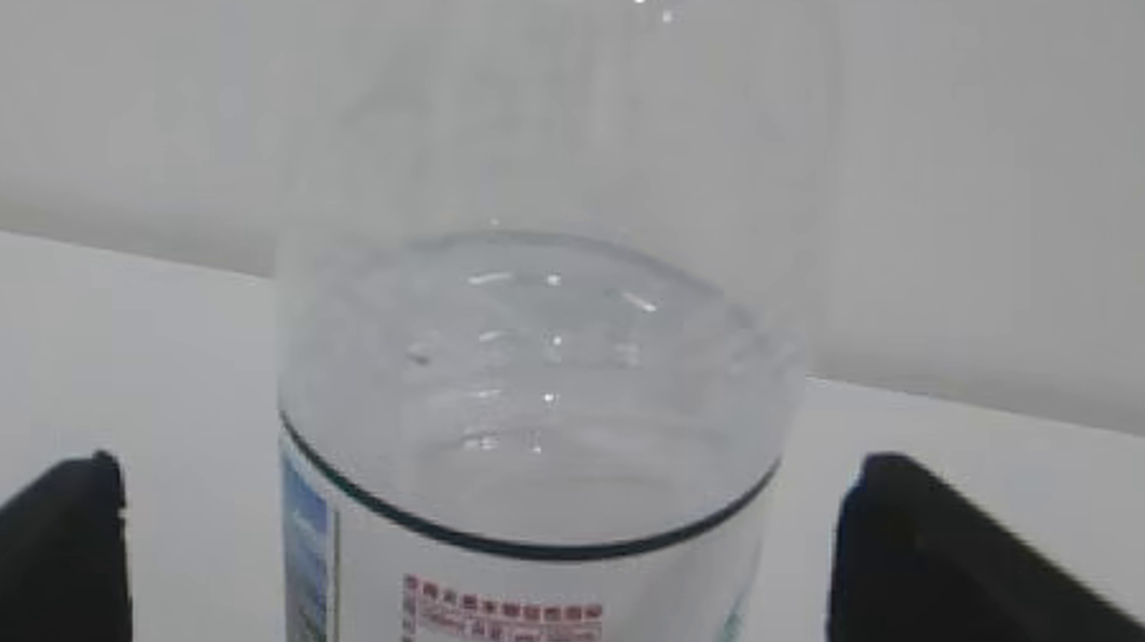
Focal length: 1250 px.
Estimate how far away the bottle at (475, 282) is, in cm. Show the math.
True size: about 17.1 cm
Edges: (282, 263), (810, 317)
Apparent size = sqrt((810 - 282)^2 + (317 - 263)^2) = 531 px
Depth = focal length * true size / apparent size = 1250 * 17.1 / 531 = 40.3 cm
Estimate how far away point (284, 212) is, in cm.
40.8
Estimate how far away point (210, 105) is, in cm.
39.5
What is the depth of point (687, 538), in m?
0.137
